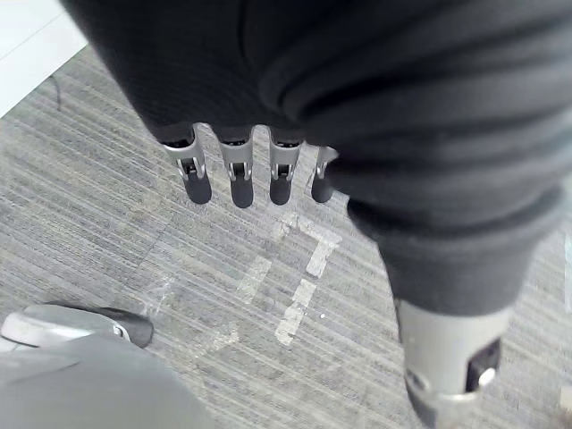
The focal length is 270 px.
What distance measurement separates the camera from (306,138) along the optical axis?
0.071 meters

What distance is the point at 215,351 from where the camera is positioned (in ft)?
1.836

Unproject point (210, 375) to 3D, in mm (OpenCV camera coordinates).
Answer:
(-168, 311, 550)

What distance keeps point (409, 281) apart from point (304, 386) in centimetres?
60.7

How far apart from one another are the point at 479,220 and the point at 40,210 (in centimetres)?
73.8

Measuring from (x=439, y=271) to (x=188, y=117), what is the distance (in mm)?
92

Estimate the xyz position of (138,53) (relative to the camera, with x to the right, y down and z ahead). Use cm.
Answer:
(-3.9, -4.2, 6.8)

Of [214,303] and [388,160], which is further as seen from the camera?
[214,303]

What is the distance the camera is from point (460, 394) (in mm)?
79

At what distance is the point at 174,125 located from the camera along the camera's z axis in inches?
4.50

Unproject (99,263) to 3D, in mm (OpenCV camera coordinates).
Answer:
(-390, 82, 546)

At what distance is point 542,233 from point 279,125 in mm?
75

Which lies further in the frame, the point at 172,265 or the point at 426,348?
the point at 172,265

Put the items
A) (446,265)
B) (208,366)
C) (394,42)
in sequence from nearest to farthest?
(394,42), (446,265), (208,366)

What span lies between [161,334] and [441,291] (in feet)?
1.969

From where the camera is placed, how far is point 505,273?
62 millimetres

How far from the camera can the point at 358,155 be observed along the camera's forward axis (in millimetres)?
64

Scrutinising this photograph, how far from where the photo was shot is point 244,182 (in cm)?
18.6

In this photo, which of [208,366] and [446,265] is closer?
[446,265]

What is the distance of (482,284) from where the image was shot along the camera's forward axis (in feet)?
0.209

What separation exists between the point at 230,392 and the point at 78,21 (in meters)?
0.627

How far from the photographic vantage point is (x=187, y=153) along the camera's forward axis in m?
0.145

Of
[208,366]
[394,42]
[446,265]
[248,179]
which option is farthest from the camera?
[208,366]
